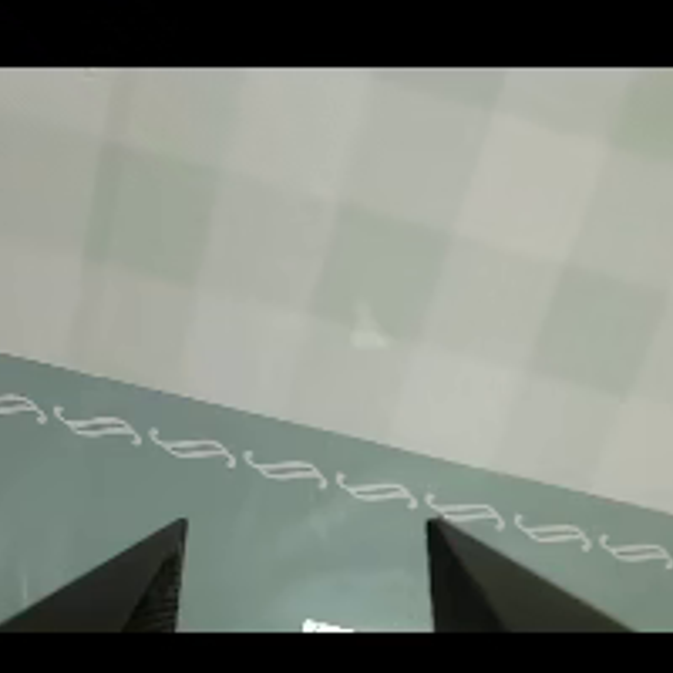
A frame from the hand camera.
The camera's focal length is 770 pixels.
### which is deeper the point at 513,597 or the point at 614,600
Farther: the point at 614,600

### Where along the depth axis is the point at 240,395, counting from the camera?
It's about 27.4 cm away.

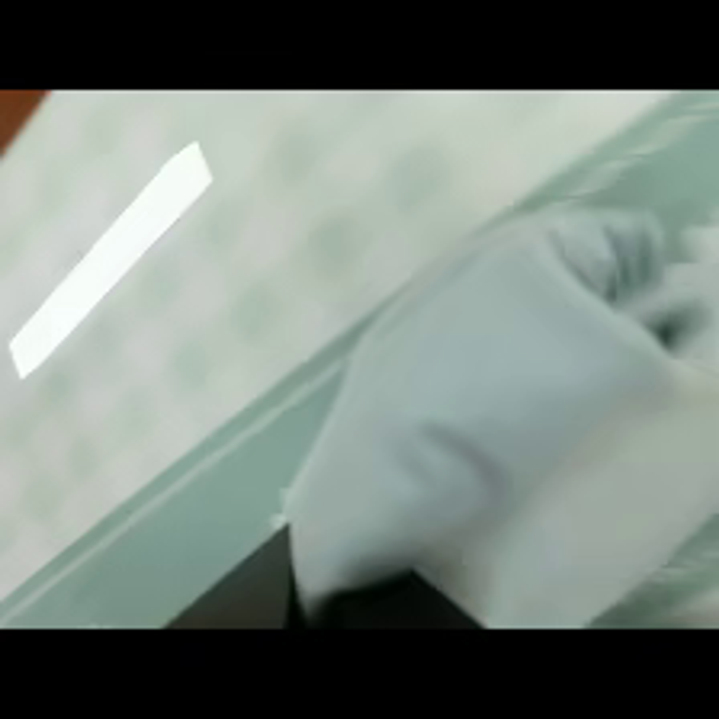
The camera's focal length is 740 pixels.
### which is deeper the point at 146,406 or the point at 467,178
Farther: the point at 146,406

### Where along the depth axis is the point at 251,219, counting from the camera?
It's about 56.5 cm away.

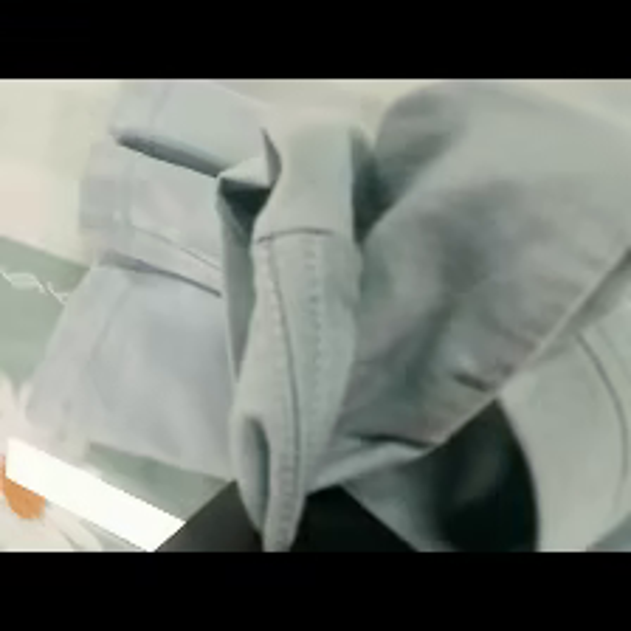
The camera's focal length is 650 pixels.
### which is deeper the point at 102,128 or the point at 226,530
Farther: the point at 102,128

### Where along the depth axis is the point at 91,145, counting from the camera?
It's about 31.4 cm away.

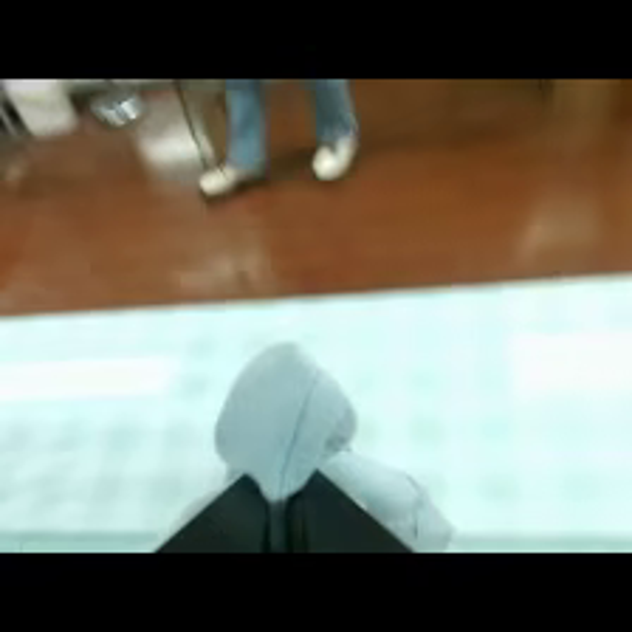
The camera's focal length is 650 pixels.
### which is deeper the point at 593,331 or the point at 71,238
Farther: the point at 71,238

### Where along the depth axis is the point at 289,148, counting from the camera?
It's about 248.8 cm away.

